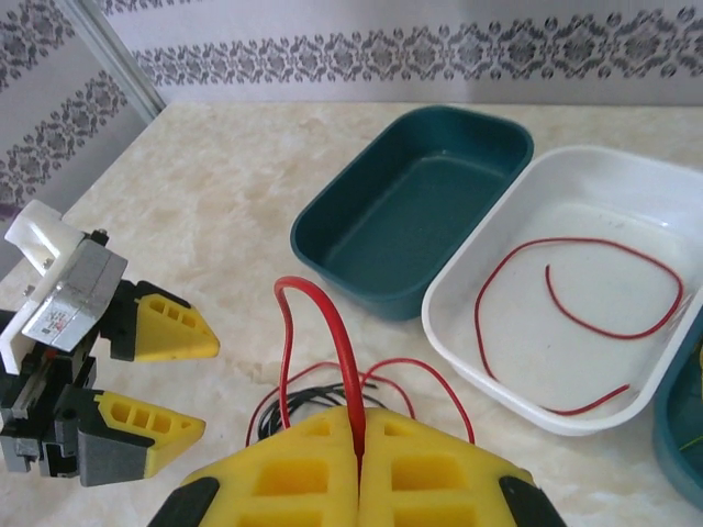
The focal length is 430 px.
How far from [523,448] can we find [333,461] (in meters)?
0.303

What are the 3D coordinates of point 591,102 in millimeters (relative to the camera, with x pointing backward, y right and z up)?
(-510, 286, 197)

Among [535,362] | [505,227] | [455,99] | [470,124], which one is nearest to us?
[535,362]

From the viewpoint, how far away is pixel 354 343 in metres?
0.415

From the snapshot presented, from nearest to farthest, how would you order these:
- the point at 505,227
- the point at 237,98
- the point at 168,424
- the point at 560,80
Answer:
1. the point at 168,424
2. the point at 505,227
3. the point at 560,80
4. the point at 237,98

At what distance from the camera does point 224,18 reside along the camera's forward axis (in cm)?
63.1

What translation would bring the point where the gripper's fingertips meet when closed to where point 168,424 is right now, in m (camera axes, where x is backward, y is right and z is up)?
(-0.156, -0.107, -0.056)

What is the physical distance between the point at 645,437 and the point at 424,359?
0.556 ft

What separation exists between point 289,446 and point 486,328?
336 millimetres

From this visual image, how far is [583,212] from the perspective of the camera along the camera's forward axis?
0.422 m

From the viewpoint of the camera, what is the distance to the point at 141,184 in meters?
0.697

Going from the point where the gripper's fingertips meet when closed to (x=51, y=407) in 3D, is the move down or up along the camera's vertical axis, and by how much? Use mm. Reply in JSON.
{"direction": "down", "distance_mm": 41}

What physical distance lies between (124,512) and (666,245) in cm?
53.4

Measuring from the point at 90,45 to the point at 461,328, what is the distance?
0.793 metres

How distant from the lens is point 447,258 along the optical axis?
35.9 centimetres

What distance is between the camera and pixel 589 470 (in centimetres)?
30.1

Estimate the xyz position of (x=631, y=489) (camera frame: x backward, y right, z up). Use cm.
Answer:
(-28.8, 18.8, -14.9)

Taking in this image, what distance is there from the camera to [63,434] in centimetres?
21.9

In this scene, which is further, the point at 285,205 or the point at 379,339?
the point at 285,205

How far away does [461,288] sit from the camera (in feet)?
1.254

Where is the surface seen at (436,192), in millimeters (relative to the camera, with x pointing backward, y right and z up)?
(-495, 97, 86)

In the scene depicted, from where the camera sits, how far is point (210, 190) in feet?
2.068

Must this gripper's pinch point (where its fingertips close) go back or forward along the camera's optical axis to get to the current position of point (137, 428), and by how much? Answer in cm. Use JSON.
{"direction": "forward", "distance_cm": 14.1}

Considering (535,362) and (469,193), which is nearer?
(535,362)

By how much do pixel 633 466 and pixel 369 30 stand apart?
0.542m

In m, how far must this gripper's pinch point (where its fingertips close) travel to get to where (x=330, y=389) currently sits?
0.304

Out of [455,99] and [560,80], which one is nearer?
[560,80]
